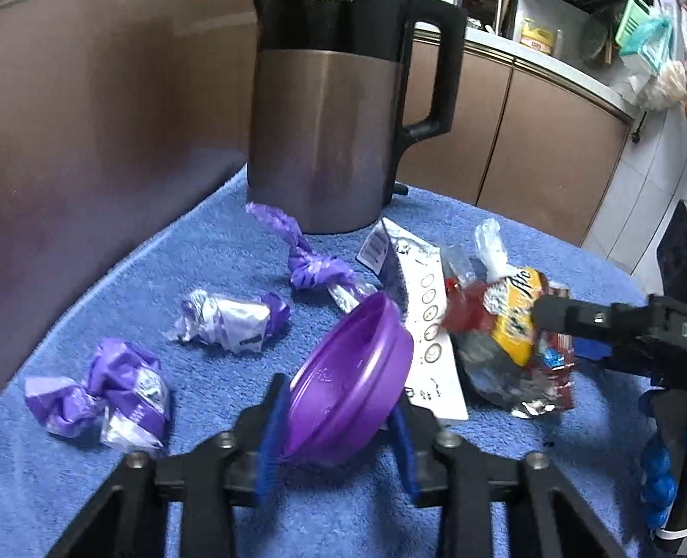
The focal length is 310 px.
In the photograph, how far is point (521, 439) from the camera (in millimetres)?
143

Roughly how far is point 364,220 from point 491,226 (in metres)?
0.121

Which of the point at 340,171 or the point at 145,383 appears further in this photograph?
the point at 340,171

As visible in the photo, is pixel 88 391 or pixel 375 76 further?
pixel 375 76

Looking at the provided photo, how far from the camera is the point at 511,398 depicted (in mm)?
148

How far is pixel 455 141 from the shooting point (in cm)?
86.4

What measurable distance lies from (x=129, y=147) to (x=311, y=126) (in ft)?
0.551

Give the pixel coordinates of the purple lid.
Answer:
[350,385]

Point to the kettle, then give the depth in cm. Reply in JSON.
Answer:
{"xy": [337, 109], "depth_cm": 22.2}

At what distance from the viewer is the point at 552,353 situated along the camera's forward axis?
0.482ft

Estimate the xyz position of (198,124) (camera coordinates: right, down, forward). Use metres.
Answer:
(-0.162, -0.178, 0.289)

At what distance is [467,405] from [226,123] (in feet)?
1.290

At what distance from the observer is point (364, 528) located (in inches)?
4.19

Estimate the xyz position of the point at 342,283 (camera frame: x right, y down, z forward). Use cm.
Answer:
(-0.1, 0.3, 20.5)

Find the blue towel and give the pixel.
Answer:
[492,540]

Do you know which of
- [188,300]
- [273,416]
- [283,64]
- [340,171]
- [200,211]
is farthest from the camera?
[200,211]

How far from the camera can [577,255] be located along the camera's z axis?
32.5cm

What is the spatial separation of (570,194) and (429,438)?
109.9cm

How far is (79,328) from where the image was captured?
0.545 feet
